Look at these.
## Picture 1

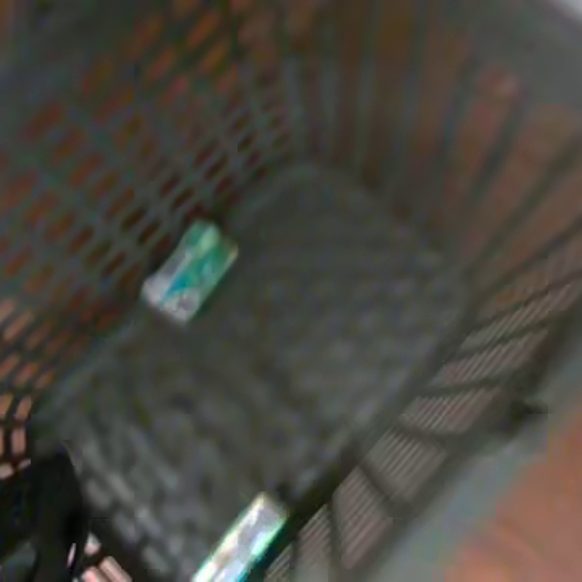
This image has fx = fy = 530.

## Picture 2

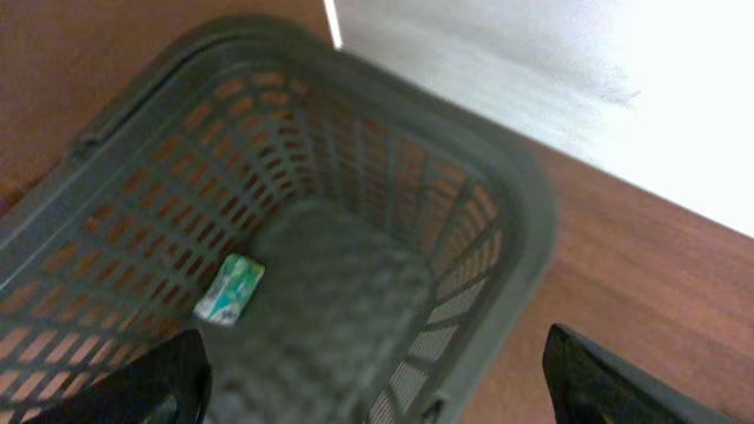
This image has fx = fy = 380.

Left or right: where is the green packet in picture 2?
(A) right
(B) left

B

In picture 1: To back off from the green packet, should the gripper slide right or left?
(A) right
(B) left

A

